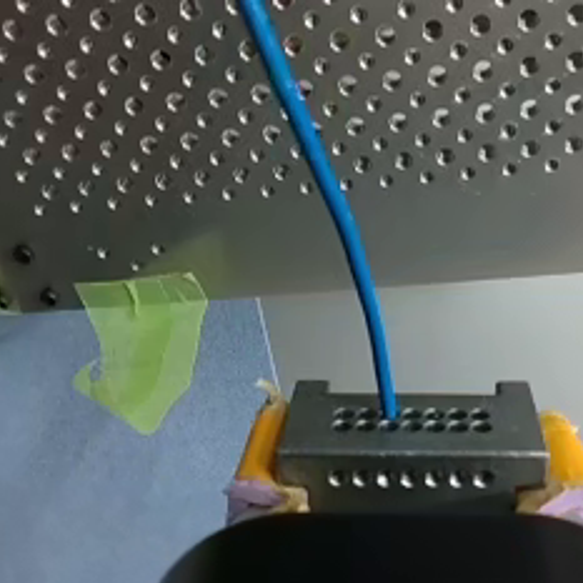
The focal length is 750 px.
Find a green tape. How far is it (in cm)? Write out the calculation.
Pixel: (143, 311)
Edge pixels: (137, 429), (141, 278)
Size in the image = √((141 − 137)² + (429 − 278)²) = 151 px
True size ≈ 8.6 cm
Distance from the camera = focal length × true size ÷ size in the image = 750 × 8.6 ÷ 151 = 42.7 cm
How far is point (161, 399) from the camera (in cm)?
41.0
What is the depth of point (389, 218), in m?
0.387
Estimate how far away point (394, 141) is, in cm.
35.8
